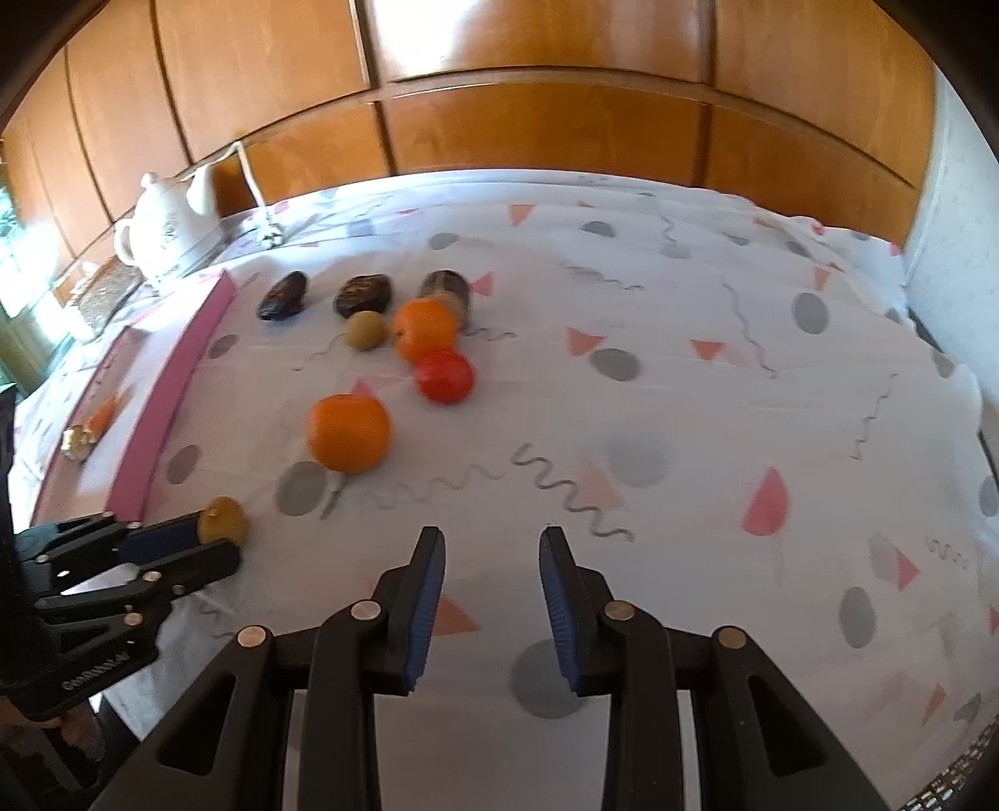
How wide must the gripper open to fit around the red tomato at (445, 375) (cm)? 2.9 centimetres
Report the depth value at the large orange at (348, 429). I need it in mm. 160 millimetres
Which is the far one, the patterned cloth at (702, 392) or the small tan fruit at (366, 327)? the small tan fruit
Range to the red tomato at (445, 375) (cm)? 19.3 centimetres
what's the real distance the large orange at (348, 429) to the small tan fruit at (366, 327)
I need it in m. 0.096 metres
